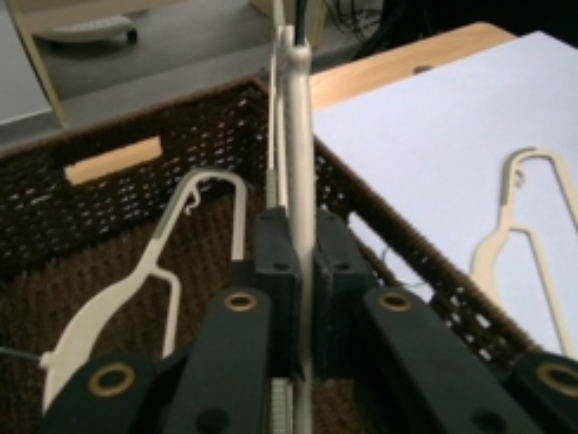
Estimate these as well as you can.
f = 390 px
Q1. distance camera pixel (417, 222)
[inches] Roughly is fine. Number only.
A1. 16

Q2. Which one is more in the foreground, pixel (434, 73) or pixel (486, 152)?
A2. pixel (486, 152)

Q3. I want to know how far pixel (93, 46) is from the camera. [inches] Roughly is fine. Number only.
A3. 66

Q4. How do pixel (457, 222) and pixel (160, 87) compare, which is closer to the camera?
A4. pixel (457, 222)

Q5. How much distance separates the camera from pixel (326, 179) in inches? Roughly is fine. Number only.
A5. 11

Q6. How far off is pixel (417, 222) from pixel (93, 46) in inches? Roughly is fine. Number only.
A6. 71

